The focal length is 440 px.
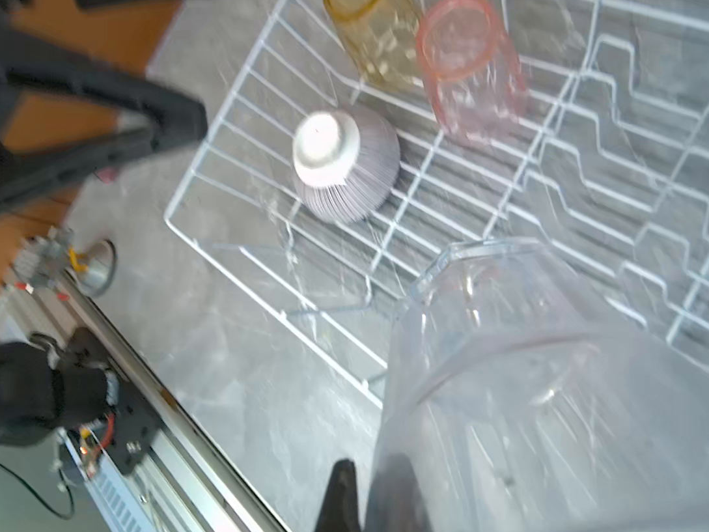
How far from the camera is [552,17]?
0.385 m

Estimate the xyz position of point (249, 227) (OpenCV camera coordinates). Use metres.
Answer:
(-0.119, -0.043, 0.515)

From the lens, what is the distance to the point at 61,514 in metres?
0.577

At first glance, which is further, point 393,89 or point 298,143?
point 393,89

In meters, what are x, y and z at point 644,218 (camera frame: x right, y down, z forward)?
(0.229, -0.035, 0.328)

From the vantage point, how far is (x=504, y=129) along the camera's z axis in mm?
358

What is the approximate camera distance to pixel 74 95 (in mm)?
118

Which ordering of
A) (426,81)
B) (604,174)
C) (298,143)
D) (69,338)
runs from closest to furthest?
(426,81) < (604,174) < (298,143) < (69,338)

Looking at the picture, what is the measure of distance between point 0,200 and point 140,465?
18.77 inches

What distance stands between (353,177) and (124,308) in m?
0.376

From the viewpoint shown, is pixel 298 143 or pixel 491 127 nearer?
pixel 491 127

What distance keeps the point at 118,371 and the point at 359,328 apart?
0.329m

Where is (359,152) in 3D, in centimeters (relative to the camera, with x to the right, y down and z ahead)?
(0.5, -9.5, 38.0)

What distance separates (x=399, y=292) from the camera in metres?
0.416

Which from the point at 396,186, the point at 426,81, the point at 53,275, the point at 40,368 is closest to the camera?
the point at 426,81

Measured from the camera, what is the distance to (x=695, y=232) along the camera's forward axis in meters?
0.310

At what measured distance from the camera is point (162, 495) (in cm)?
51.0

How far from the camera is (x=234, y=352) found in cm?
49.5

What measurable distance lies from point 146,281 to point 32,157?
0.475 meters

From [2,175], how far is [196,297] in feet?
1.348

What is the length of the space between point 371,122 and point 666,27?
10.31 inches

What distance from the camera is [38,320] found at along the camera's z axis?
0.665 m

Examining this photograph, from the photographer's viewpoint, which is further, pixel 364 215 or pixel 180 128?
pixel 364 215
